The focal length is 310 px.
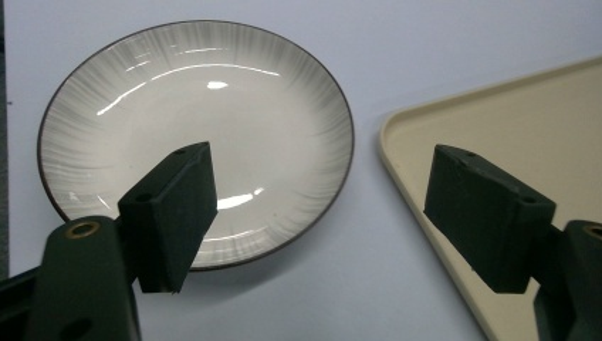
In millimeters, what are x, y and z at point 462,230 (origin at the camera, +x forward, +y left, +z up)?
(90, -48, -18)

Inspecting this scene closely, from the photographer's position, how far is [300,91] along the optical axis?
22.9 centimetres

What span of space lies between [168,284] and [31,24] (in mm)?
286

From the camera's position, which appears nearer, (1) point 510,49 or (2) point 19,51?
(2) point 19,51

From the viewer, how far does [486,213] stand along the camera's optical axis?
81mm

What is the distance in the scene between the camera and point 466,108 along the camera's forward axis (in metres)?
0.261

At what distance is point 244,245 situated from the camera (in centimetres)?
16.7

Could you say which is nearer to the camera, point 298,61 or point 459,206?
point 459,206

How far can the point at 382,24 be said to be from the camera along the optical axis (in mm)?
308

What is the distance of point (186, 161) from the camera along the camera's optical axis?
3.49 inches

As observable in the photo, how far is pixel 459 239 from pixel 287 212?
0.354 ft

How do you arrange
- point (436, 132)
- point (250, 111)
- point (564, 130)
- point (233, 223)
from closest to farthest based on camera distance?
point (233, 223), point (250, 111), point (436, 132), point (564, 130)

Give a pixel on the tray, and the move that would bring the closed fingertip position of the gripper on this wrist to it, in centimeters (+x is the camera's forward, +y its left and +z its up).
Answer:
(540, 142), offset (14.3, -19.2, 2.9)

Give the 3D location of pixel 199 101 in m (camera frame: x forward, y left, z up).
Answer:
(0.221, 0.072, 0.049)

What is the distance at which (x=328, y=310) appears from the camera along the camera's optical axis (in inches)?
6.70

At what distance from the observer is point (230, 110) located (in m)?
0.222

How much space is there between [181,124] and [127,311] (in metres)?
0.177

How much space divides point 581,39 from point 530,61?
0.326 feet
